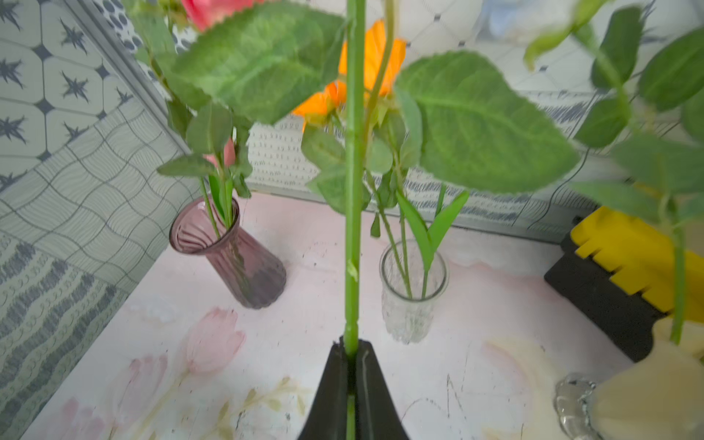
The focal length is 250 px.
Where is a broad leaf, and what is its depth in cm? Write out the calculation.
Pixel: (495, 147)
Edges: (406, 68), (535, 189)
Apparent size = sqrt((535 - 406)**2 + (189 - 68)**2) = 177 px
Actual size ~ 4.4 cm
Depth = focal length * actual size / apparent size = 250 * 4.4 / 177 = 6.2 cm
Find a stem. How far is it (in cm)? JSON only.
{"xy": [355, 136], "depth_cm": 7.2}
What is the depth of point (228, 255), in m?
0.361
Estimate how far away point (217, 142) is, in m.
0.229
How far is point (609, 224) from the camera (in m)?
0.308
